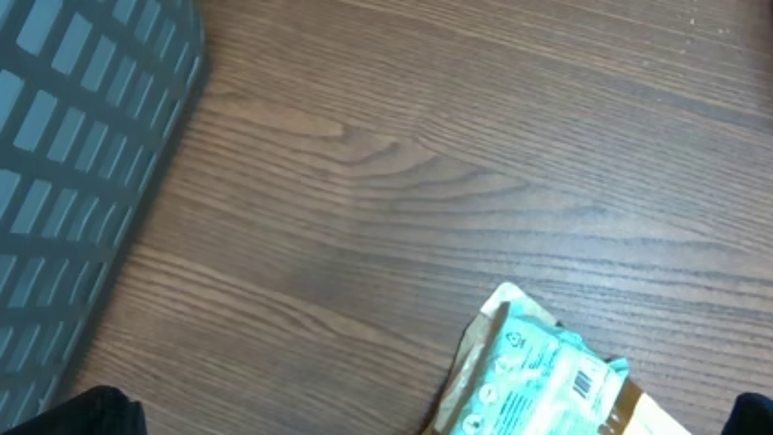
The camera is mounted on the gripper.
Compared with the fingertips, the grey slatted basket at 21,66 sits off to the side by 0.157 m left.
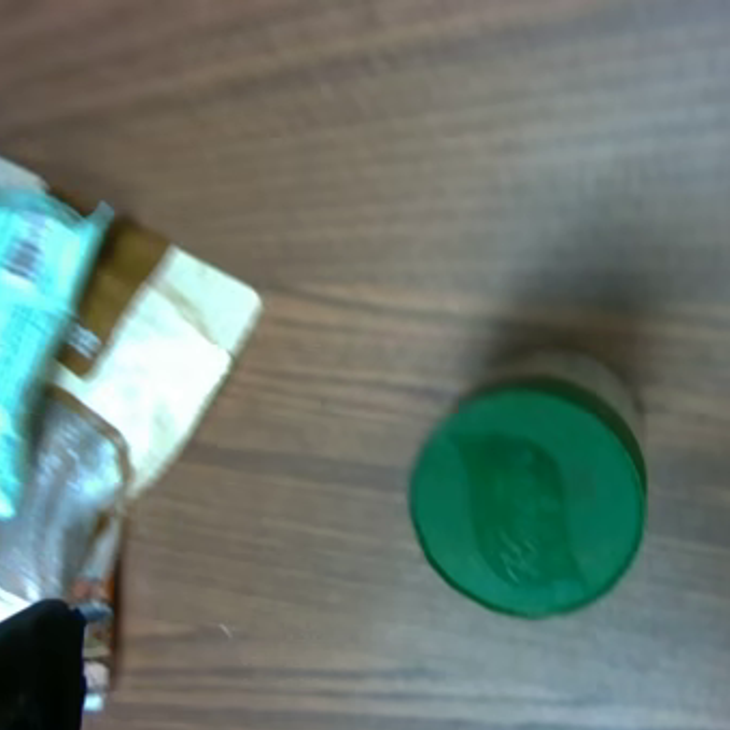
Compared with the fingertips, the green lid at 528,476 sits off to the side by 0.020 m right.
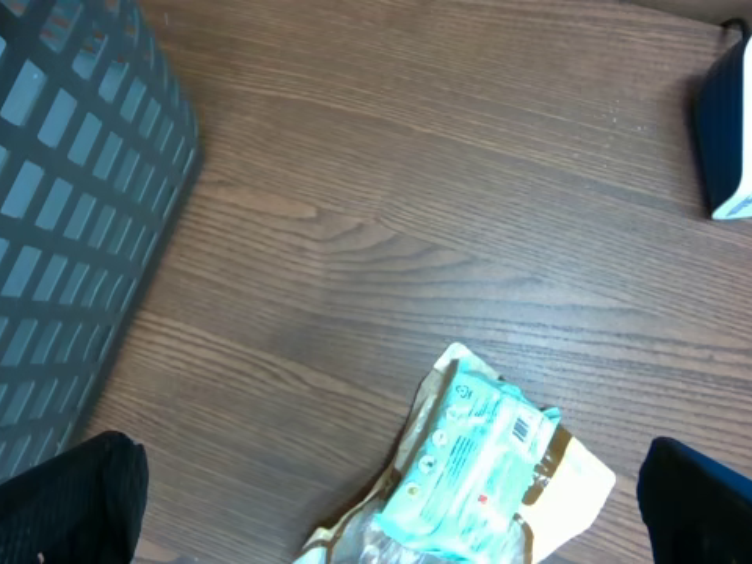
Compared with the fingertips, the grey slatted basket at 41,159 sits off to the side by 0.157 m left.
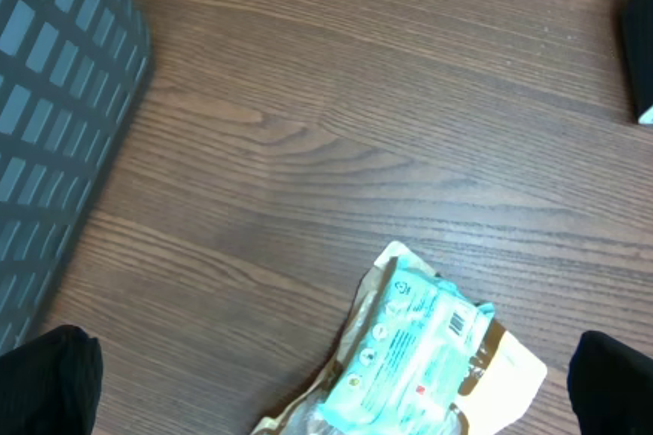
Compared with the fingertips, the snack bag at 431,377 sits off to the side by 0.073 m right.
